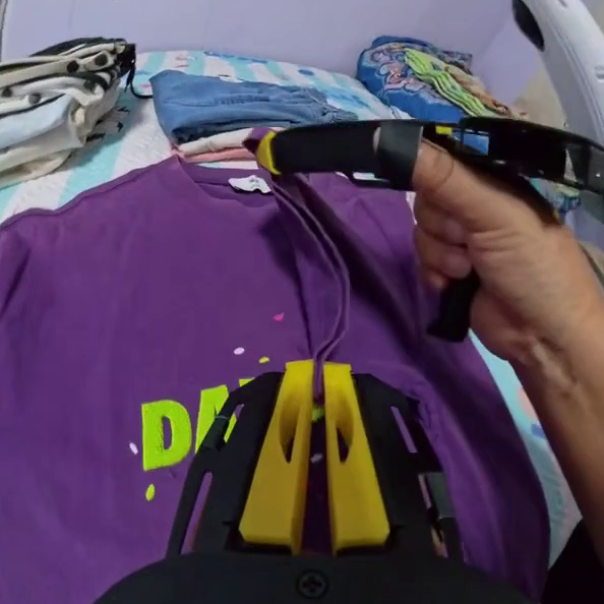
- Which one's further back, point (481, 415) or point (96, 403)?
= point (481, 415)
- How far away from the viewer does point (506, 409) sit? Answer in cm. Number only.
= 27.6
- Depth-wise, which is further back, point (194, 435) or point (204, 313)?
= point (204, 313)
- Please report the distance between the lens and point (145, 331). Answer in cm. Number only.
= 23.3
